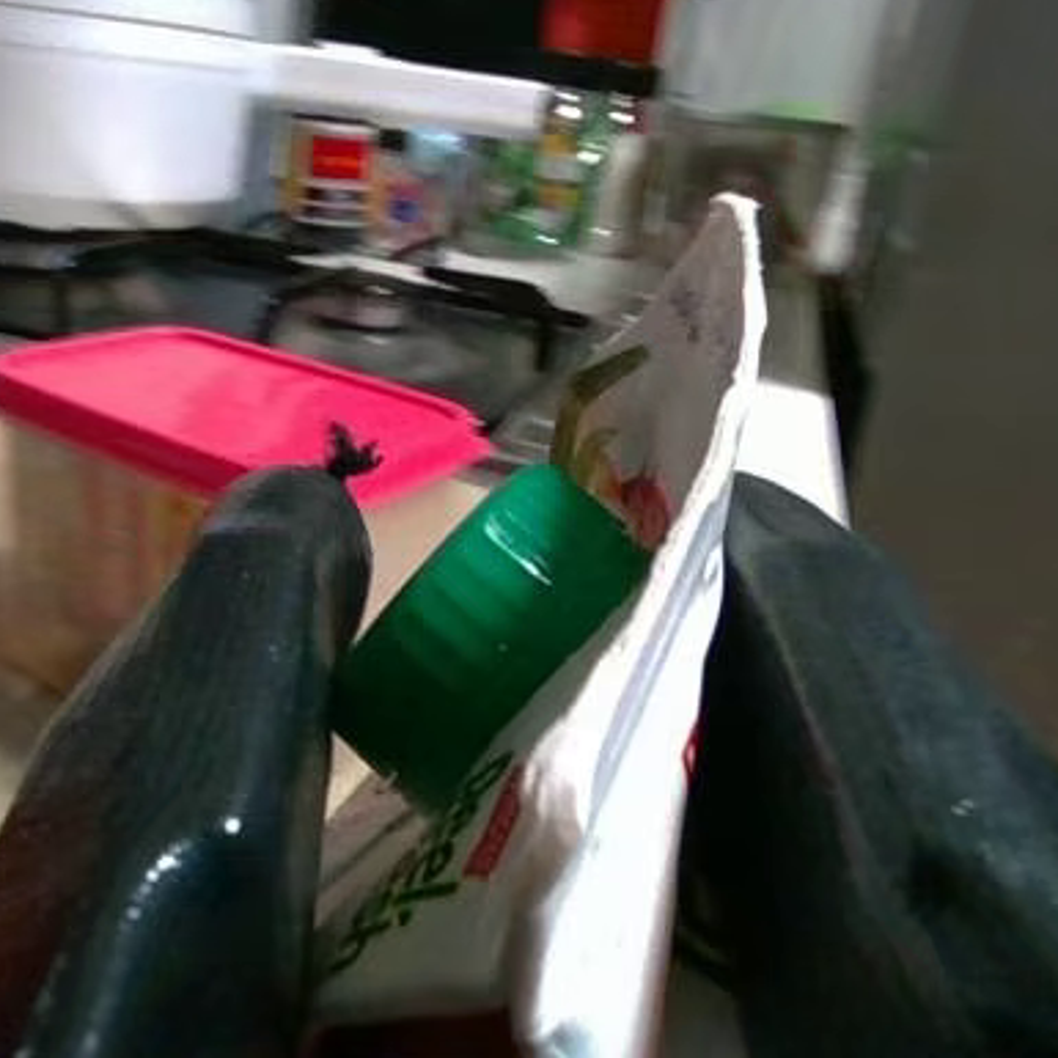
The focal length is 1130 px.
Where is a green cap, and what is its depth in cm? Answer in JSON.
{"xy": [539, 564], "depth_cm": 8.1}
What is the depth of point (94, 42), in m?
0.489
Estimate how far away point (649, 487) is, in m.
0.096
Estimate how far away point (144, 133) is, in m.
0.511
